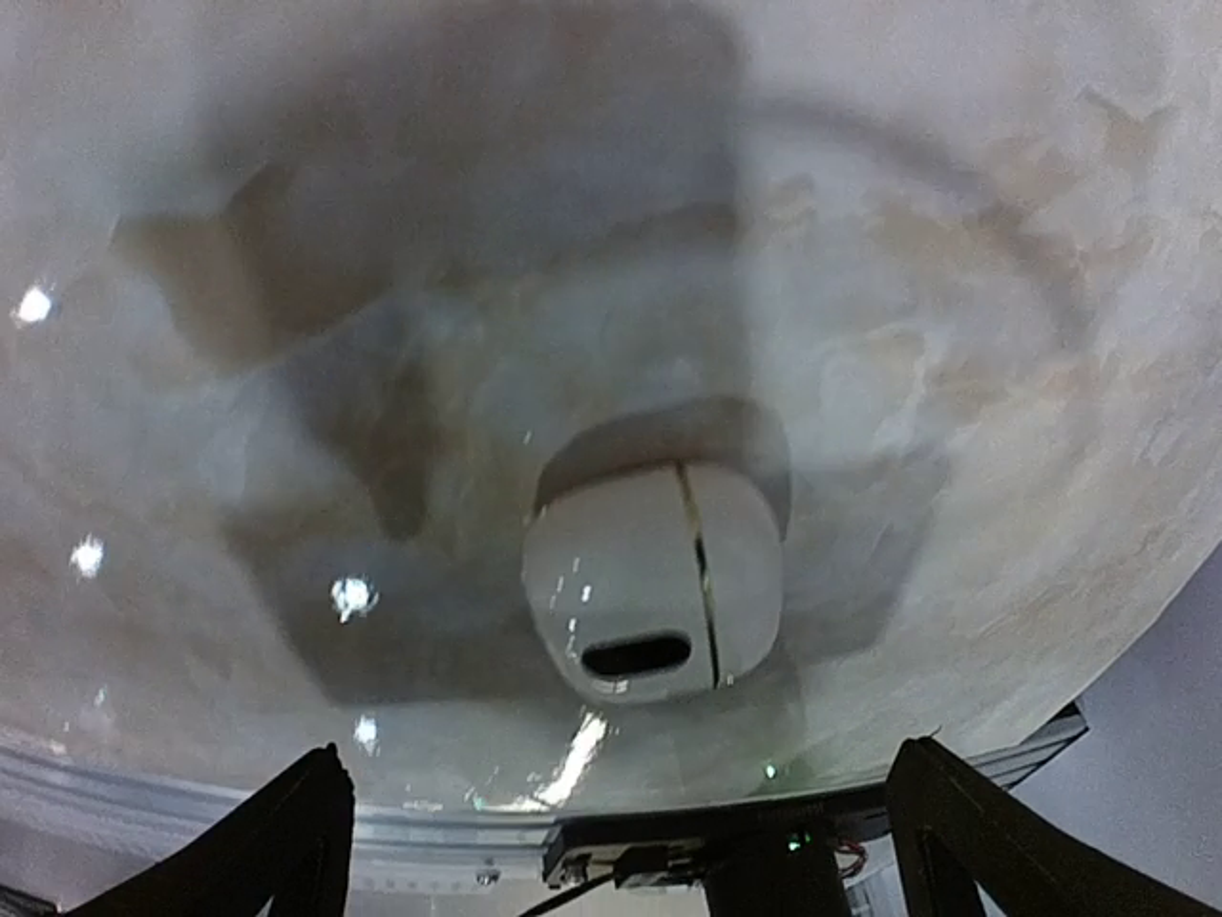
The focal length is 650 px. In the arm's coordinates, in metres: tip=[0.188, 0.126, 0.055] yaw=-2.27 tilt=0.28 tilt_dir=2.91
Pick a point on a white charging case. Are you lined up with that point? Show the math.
White charging case: pixel (652, 568)
Going straight down, the gripper lands at: (601, 668)
Error right in the image ≈ 0.009 m
Error up in the image ≈ 0.022 m
Image right, in the arm's axes = (cos(yaw), sin(yaw)) = (cos(-2.27), sin(-2.27)) = (-0.644, -0.765)
Image up, in the arm's axes = (-sin(yaw), cos(yaw)) = (0.765, -0.644)
Move = error right · image right + error up · image up = 0.009 · (-0.644, -0.765) + 0.022 · (0.765, -0.644) = (0.011, -0.021) m
New position = tip + move = (0.188, 0.126) + (0.011, -0.021) = (0.199, 0.105) m
Length of the move = √(0.011² + (-0.021)²) = 0.024 m
Lined up (within 0.02 m)? 0.024 ≥ 0.02, so no
